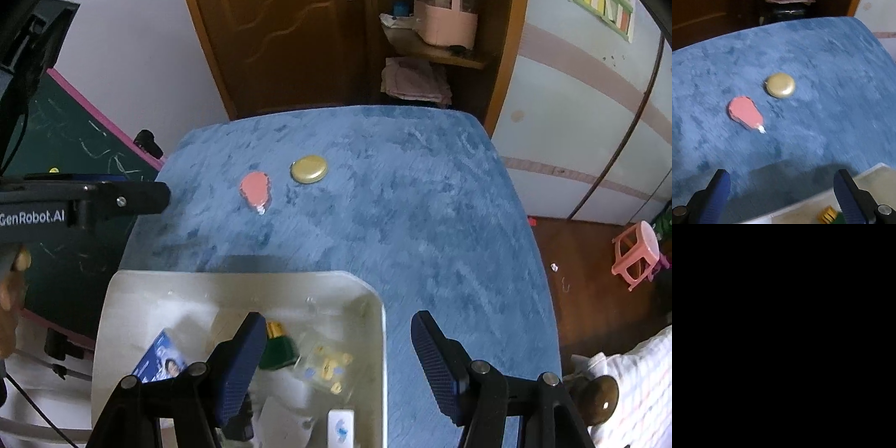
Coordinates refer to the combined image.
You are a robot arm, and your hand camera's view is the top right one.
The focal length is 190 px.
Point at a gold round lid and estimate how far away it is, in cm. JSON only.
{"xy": [779, 84], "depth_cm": 34.6}
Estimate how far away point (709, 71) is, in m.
0.37
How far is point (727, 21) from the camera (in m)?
1.23
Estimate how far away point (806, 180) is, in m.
0.29
